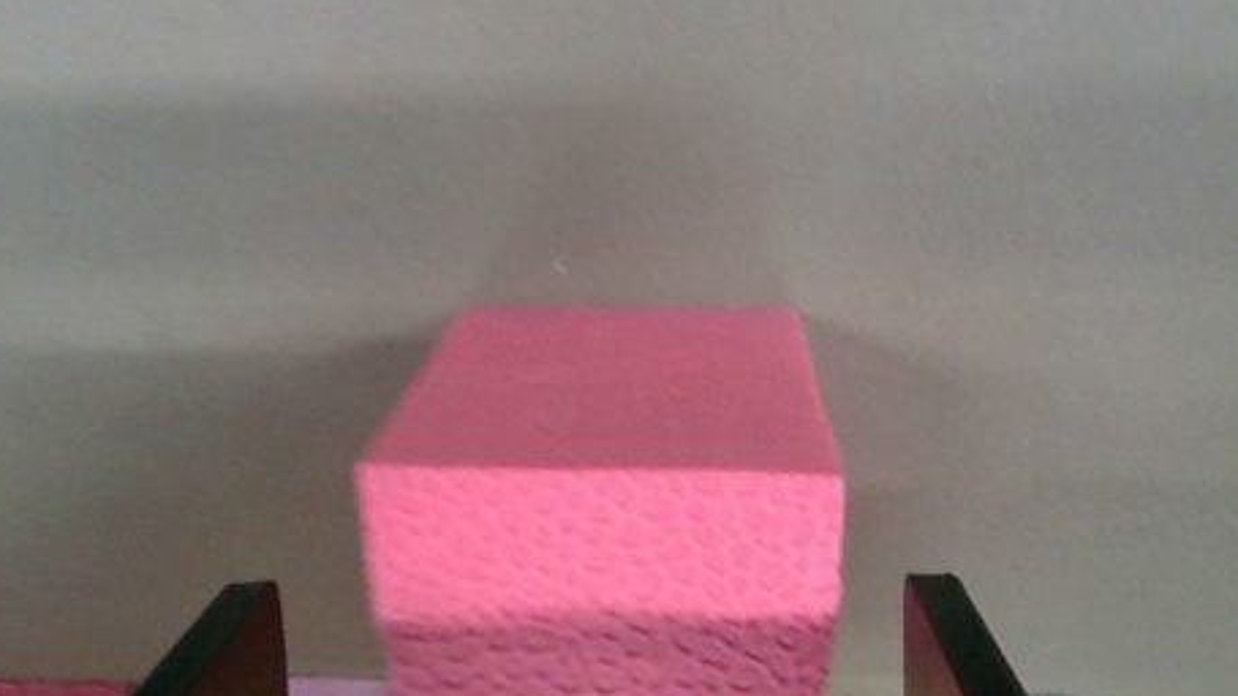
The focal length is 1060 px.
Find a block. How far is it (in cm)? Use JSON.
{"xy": [599, 493], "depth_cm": 12.3}
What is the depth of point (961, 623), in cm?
13.2
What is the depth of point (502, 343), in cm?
17.0
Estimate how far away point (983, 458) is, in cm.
19.2
